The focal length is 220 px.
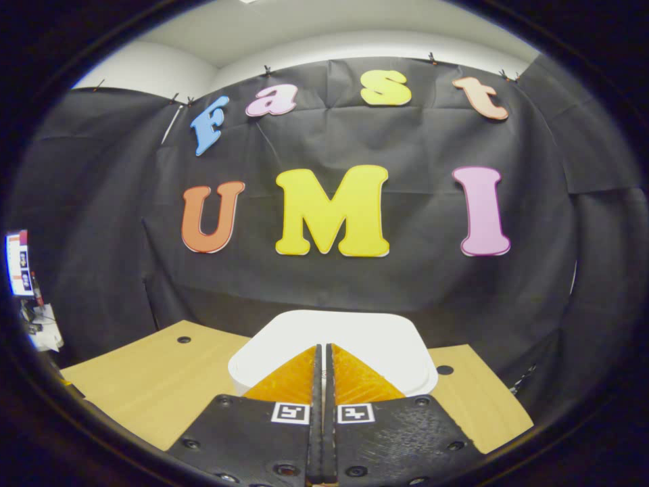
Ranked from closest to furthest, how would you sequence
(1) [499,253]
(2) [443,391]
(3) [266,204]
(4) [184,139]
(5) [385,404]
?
(5) [385,404] → (2) [443,391] → (1) [499,253] → (3) [266,204] → (4) [184,139]

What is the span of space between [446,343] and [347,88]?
1082 mm

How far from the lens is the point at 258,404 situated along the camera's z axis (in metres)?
0.06

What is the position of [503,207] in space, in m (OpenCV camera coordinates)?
(0.524, -0.125, 0.460)

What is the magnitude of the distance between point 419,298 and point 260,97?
3.476 ft

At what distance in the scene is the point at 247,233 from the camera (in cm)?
68.4

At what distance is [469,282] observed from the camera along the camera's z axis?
0.51 m

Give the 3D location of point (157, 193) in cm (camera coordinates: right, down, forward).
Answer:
(-76.9, -26.8, 74.4)

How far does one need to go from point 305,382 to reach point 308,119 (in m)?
0.80

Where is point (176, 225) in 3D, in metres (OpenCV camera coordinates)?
(-0.611, -0.090, 0.739)

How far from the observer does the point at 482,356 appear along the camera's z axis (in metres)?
0.51

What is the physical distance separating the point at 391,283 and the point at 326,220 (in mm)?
274

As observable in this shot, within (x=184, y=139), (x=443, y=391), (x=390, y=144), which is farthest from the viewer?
(x=184, y=139)

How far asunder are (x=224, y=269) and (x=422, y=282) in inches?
25.09

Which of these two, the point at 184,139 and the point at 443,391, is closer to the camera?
the point at 443,391

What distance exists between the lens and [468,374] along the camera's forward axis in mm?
393

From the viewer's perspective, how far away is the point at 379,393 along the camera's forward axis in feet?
0.26

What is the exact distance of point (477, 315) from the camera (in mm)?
514

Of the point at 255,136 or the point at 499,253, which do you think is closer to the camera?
the point at 499,253

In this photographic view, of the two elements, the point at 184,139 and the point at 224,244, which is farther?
the point at 184,139

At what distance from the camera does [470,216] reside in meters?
0.50

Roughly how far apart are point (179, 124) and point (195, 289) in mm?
950

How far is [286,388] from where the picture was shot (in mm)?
87
